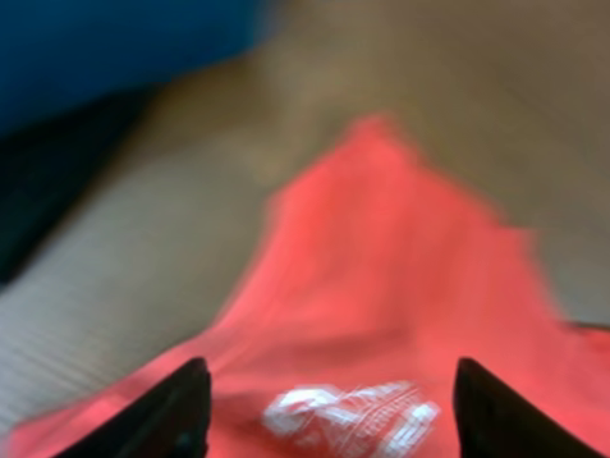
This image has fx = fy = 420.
Is the red T-shirt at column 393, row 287 found on the right side of the jaws from the camera's view? yes
Would the gripper still be short of the red T-shirt after advancing 7 centimetres in the direction it points? yes
